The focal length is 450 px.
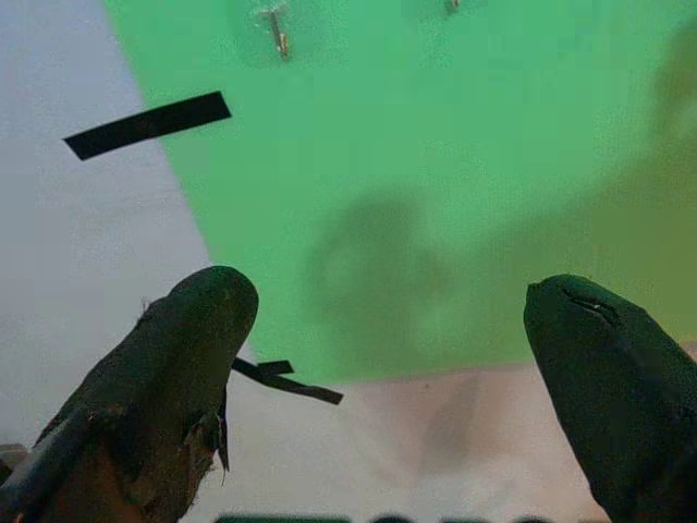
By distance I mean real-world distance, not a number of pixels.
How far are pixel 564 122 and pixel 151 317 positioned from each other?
26.3 cm

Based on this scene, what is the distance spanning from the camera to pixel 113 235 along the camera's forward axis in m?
0.315

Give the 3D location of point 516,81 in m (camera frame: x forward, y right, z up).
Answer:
(0.253, 0.094, 0.103)

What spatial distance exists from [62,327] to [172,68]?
0.787 ft

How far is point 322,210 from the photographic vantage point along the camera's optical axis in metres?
0.299

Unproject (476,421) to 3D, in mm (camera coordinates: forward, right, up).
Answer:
(405, 113, -146)

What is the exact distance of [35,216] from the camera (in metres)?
0.308

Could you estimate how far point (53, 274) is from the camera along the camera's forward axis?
13.16 inches

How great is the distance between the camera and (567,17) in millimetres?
236

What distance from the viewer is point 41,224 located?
31.2 centimetres

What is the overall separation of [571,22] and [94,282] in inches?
14.21

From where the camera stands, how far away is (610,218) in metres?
0.296

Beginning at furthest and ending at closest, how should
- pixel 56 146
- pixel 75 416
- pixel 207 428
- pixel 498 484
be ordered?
pixel 498 484 > pixel 56 146 > pixel 207 428 > pixel 75 416

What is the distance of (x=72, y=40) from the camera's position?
0.249 meters

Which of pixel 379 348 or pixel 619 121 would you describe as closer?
pixel 619 121

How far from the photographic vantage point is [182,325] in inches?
2.92

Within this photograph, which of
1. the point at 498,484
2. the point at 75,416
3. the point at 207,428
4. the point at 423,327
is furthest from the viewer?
the point at 498,484

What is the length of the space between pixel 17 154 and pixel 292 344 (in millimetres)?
230

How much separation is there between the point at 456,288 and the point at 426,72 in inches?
6.02

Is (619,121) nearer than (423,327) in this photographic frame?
Yes

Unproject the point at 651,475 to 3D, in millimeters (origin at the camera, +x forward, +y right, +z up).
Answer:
(61, 41, -29)

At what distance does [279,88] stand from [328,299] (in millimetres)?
153

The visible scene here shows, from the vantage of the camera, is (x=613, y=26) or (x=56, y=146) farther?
(x=56, y=146)
